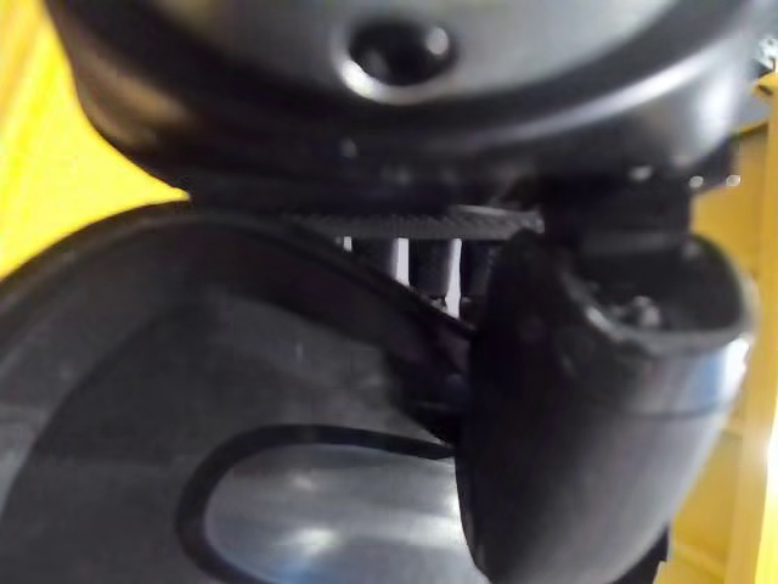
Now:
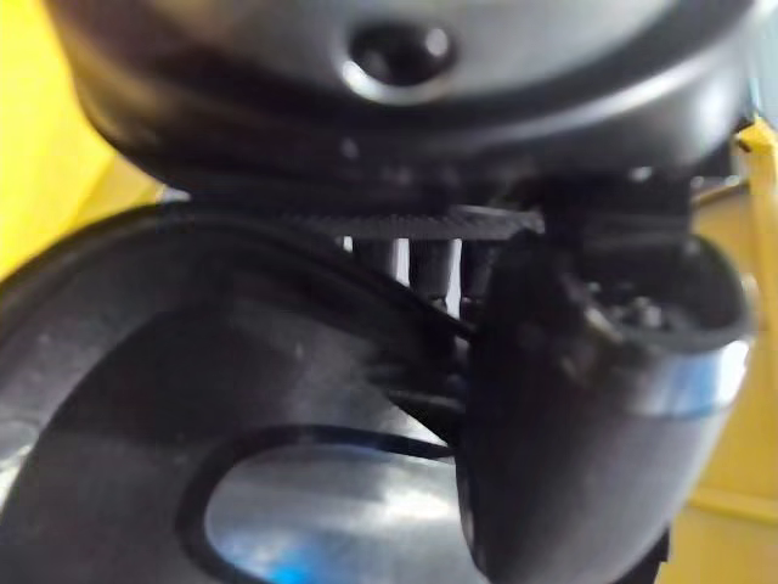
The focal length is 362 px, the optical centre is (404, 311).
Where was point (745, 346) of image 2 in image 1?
on the gripper
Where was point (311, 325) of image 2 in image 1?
moved
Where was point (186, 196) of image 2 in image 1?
on the gripper
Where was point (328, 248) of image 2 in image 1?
on the gripper
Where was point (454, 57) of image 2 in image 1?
on the gripper
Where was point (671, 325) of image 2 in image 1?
on the gripper
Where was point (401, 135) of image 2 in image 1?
on the gripper
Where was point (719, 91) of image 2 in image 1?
on the gripper
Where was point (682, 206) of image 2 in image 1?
on the gripper
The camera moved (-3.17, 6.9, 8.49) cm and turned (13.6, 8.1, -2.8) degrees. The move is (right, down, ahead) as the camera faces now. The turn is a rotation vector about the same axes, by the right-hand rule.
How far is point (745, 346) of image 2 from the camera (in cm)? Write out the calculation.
Match in image 1: it moves with the camera, so can't triangulate
Depth ≈ 3.9 cm
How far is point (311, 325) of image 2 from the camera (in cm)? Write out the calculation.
Match in image 1: it moved, so can't triangulate
Depth ≈ 6.6 cm
